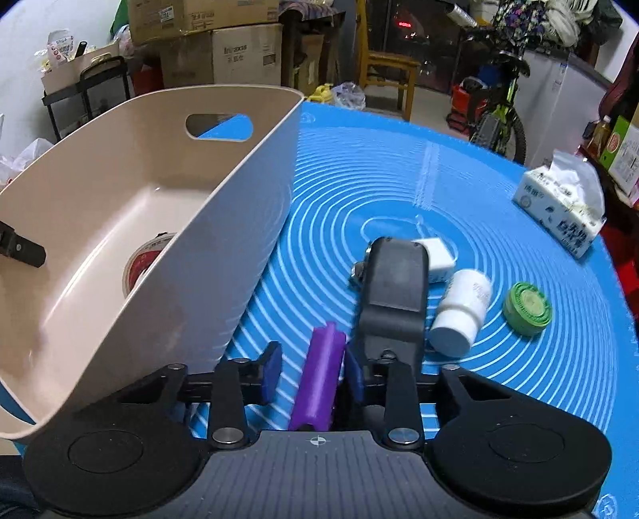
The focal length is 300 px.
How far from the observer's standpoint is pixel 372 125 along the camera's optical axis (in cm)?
46.8

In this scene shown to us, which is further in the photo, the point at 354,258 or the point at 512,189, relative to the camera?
the point at 512,189

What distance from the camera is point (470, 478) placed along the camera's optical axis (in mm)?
40

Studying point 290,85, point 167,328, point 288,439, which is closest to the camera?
point 288,439

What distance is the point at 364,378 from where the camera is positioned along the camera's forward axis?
0.312 feet

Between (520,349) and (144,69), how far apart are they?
1.201m

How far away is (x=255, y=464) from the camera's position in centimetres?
4.9

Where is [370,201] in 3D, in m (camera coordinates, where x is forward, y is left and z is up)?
(0.316, -0.057, 0.087)

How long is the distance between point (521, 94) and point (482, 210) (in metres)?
1.570

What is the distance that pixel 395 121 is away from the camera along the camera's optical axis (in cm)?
49.5

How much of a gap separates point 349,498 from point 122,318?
0.247ft

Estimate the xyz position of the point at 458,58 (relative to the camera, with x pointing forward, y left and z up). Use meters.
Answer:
(2.062, -1.370, 2.165)

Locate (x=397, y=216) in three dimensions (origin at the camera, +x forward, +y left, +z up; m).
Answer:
(0.302, -0.083, 0.068)

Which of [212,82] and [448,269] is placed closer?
[448,269]

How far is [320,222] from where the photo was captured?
0.288 metres

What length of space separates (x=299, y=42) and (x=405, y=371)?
4.787 ft

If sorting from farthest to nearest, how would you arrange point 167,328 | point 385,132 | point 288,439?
point 385,132 → point 167,328 → point 288,439

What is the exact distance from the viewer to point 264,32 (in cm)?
76.3

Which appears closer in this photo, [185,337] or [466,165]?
[185,337]

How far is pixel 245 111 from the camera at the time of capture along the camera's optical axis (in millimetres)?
245

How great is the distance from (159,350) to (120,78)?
106.2 centimetres

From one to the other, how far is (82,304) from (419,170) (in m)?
0.423

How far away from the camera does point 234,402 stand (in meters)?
0.070
